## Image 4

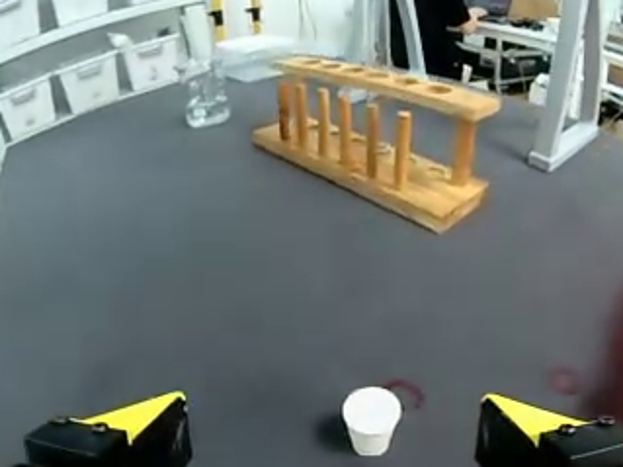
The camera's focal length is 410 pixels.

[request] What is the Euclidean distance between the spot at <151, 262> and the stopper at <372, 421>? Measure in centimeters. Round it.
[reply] About 20 centimetres.
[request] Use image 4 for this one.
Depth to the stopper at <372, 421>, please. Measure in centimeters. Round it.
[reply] I'd estimate 14 centimetres.
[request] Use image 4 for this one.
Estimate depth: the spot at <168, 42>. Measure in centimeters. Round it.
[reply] 170 centimetres, roughly.
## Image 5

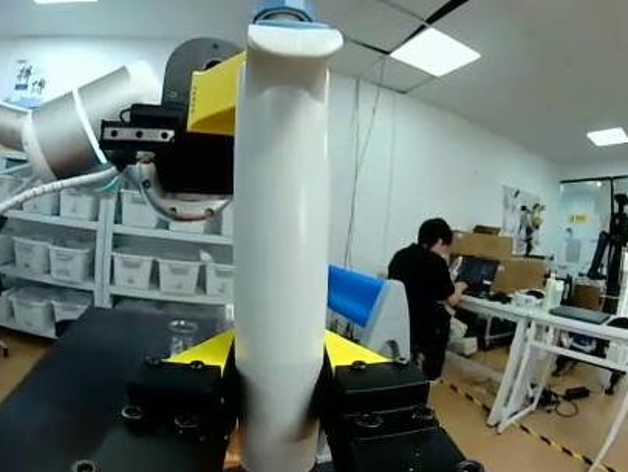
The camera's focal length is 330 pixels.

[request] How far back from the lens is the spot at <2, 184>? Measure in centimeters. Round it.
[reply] Looks like 145 centimetres.
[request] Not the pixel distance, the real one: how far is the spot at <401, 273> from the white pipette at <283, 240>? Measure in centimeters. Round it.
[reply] Somewhere around 187 centimetres.
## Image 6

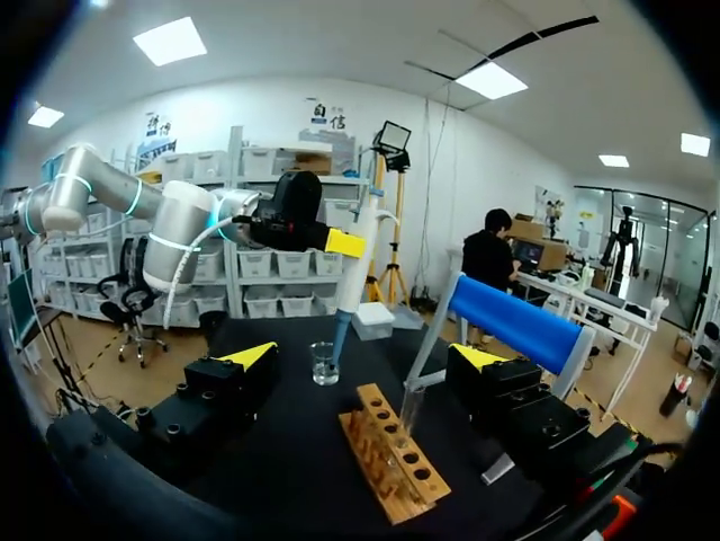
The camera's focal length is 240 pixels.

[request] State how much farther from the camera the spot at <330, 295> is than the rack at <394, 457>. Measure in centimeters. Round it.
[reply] 207 centimetres behind.
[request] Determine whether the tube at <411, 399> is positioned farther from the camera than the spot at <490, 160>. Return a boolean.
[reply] false
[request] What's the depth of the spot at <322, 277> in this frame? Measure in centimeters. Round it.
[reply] It's about 199 centimetres away.
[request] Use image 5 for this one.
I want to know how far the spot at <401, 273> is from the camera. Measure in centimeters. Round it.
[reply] It's roughly 186 centimetres from the lens.
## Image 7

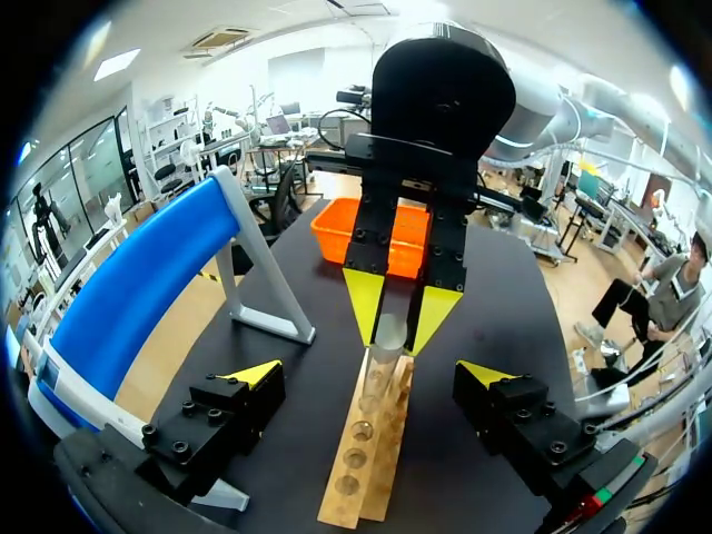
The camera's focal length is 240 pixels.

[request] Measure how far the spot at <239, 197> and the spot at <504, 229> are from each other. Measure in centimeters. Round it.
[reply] It's about 234 centimetres.
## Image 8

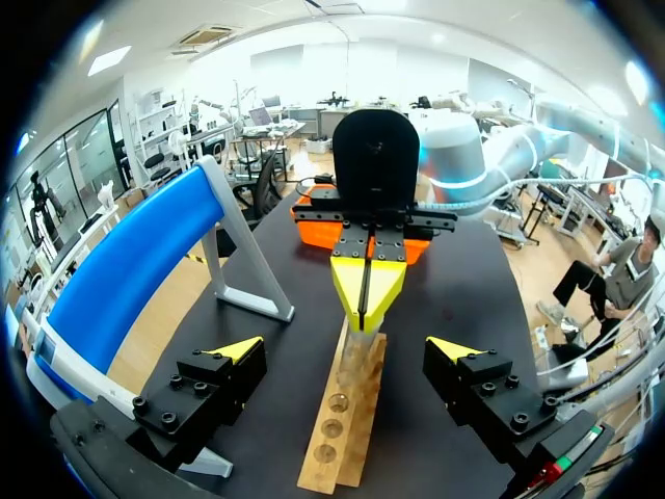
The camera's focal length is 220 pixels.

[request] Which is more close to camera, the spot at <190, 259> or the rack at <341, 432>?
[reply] That would be the rack at <341, 432>.
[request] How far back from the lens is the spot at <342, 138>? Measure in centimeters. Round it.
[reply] The camera is 15 centimetres from the spot at <342, 138>.
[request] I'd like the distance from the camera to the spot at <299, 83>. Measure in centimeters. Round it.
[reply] Looks like 398 centimetres.
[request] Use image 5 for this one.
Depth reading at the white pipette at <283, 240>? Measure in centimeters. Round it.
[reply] 8 centimetres from the camera.
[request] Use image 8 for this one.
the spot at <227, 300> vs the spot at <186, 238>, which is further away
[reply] Looks like the spot at <227, 300>.
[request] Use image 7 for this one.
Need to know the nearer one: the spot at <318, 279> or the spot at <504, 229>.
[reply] The spot at <318, 279> is nearer.
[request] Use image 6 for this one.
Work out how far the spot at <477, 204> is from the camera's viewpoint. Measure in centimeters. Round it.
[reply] Roughly 294 centimetres.
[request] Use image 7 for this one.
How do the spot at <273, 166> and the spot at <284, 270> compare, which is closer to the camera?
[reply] The spot at <284, 270> is closer to the camera.
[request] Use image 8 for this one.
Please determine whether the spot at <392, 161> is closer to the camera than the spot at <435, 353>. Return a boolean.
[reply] false
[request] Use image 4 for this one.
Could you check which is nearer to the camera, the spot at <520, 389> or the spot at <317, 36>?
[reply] The closer one is the spot at <520, 389>.
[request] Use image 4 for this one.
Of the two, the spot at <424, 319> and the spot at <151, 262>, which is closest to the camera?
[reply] The spot at <424, 319> is nearer the lens.
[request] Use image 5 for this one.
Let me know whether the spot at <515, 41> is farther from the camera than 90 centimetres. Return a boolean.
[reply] true
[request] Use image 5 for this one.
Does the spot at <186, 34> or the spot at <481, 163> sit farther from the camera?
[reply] the spot at <481, 163>
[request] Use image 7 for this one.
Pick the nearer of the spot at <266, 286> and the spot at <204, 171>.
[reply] The nearer one is the spot at <266, 286>.
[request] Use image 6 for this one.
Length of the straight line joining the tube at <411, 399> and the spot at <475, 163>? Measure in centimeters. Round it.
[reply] Around 331 centimetres.
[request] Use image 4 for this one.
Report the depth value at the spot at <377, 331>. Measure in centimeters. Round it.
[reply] It's about 21 centimetres away.
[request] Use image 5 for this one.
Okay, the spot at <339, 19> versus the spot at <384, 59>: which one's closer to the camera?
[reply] The spot at <339, 19> is nearer the lens.
